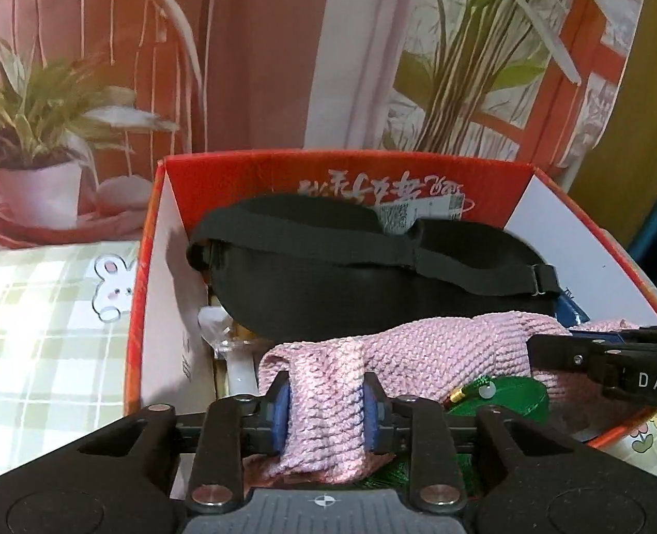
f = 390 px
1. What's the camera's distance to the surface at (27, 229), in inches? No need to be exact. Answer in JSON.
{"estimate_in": 15}
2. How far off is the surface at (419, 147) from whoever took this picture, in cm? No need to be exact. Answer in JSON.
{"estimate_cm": 46}
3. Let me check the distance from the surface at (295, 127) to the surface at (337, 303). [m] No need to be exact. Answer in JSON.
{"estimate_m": 0.28}
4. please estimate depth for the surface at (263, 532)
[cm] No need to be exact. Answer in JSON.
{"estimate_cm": 5}
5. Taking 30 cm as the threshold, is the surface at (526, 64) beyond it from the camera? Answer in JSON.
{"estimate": true}
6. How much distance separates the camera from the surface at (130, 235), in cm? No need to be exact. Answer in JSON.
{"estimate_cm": 43}
